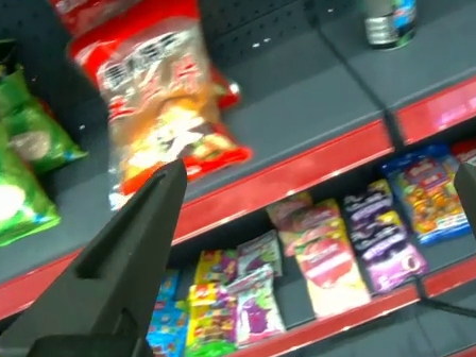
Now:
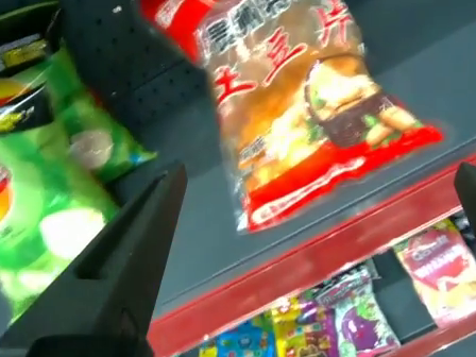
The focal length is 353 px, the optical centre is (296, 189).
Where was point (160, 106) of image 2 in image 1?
[100, 118]
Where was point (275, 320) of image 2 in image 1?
[193, 304]
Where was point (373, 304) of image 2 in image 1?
[269, 296]
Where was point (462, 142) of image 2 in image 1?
[259, 162]
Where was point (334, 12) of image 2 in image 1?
[188, 66]
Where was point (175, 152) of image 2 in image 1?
[99, 153]
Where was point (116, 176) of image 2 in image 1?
[54, 168]
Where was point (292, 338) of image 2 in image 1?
[202, 319]
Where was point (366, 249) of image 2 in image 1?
[189, 229]
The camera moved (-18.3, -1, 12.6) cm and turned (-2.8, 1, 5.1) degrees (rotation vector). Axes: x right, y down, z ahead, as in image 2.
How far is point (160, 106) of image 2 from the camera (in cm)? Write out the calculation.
Match in image 1: (100, 118)
Lens distortion: small
Without the rotation = (100, 118) rotated by (2.8, -1, -5.1) degrees = (83, 118)
Parallax in x = 83 - 160 = -77 px
Pixels from centre = 83 - 296 = -213 px
Depth = (focal length * move right - pixels from centre * move ahead) / parallax = (353 * (-18.3) - (-213) * 12.6) / (-77) = (-6459.9 - (-2683.8)) / (-77) = -3776.1 / (-77) = 49.0 cm
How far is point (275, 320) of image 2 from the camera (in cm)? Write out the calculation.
Match in image 1: (193, 304)
Lens distortion: small
Without the rotation = (193, 304) rotated by (2.8, -1, -5.1) degrees = (198, 295)
Parallax in x = 198 - 275 = -77 px
Pixels from centre = 198 - 296 = -98 px
Depth = (focal length * move right - pixels from centre * move ahead) / parallax = (353 * (-18.3) - (-98) * 12.6) / (-77) = (-6459.9 - (-1234.8)) / (-77) = -5225.1 / (-77) = 67.9 cm
